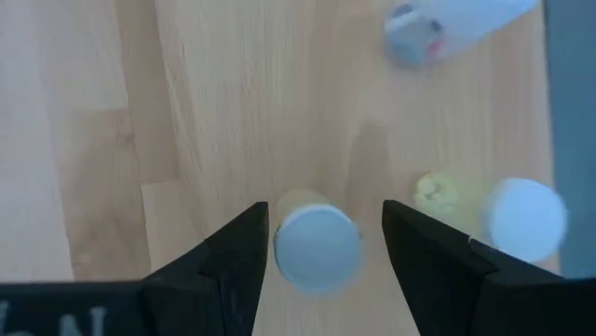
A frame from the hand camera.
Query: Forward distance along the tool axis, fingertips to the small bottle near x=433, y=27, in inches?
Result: 1.3
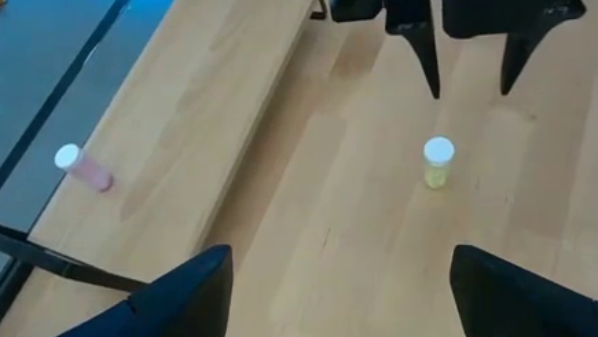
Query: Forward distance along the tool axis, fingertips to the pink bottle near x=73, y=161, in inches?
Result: 12.9
